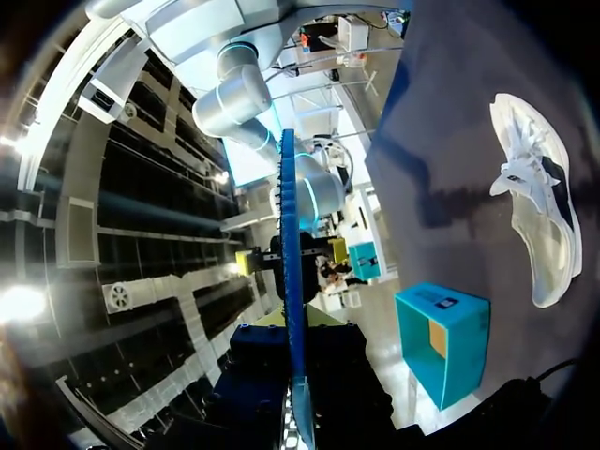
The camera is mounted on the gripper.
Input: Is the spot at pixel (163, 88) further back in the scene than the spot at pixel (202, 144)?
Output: No
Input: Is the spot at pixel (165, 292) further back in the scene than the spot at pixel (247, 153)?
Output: Yes
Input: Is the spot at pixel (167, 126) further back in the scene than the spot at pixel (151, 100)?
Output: Yes
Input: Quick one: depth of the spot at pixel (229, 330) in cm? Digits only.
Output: 630
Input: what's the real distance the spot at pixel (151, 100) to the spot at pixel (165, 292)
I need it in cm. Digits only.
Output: 530
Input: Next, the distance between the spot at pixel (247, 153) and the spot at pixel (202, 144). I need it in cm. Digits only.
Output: 544
